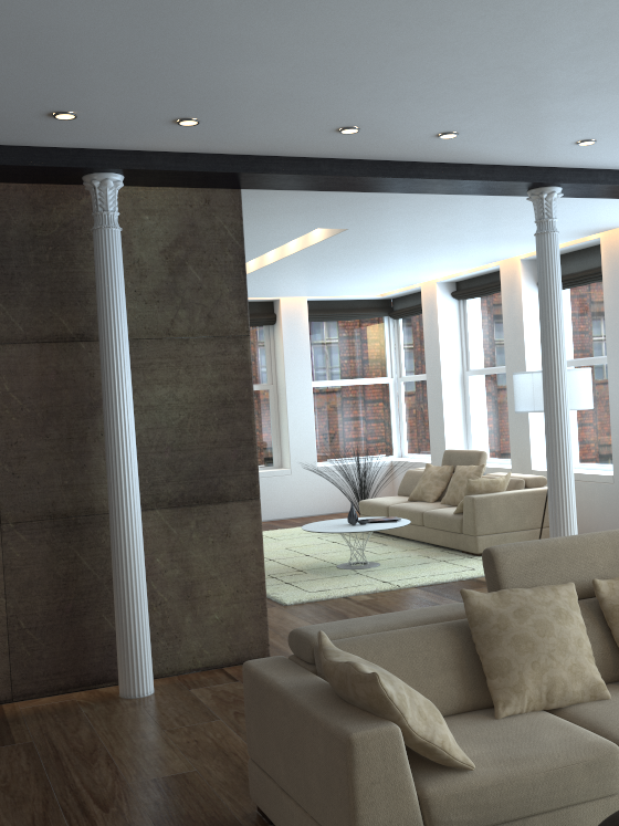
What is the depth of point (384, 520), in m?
9.28
